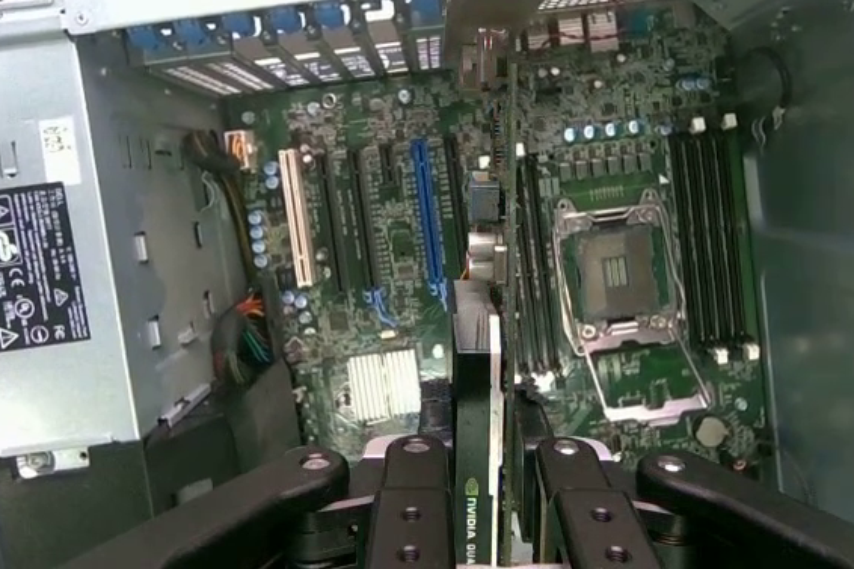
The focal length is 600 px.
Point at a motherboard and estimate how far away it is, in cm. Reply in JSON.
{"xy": [371, 178], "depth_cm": 38.3}
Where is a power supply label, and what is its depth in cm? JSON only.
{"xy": [26, 284], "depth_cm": 23.7}
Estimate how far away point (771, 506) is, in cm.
8.9
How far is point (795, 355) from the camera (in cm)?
35.4
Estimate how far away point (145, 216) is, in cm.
27.0
